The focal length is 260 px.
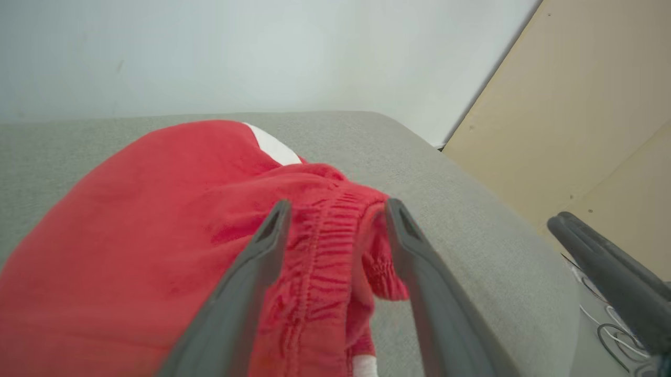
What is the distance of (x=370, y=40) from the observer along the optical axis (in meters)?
0.599

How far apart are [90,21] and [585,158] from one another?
46.82 inches

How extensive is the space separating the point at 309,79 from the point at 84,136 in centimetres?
43.8

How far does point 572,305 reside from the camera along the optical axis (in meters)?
0.303

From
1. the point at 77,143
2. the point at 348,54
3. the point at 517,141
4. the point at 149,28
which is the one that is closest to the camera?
the point at 77,143

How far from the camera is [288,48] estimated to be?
0.489 meters

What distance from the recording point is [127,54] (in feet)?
1.136

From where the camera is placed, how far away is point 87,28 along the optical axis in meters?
0.304

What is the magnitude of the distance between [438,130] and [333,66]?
703mm

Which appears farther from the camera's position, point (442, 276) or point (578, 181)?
point (578, 181)

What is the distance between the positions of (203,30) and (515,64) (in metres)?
1.004

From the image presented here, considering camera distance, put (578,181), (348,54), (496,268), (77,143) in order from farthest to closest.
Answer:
1. (578,181)
2. (348,54)
3. (496,268)
4. (77,143)

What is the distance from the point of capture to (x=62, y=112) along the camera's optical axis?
34.0cm

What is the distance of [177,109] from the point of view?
1.433 ft

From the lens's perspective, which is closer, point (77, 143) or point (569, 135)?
point (77, 143)

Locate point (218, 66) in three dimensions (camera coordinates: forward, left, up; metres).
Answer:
(0.434, 0.202, 0.230)

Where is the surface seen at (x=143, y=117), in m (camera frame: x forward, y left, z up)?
(0.277, 0.214, 0.092)

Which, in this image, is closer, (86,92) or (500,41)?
(86,92)

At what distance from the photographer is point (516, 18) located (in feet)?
2.968

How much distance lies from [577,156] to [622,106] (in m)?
0.171

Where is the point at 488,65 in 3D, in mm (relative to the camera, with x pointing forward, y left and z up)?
(1002, -605, 538)

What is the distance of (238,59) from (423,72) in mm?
585

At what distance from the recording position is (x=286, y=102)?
56.8 cm
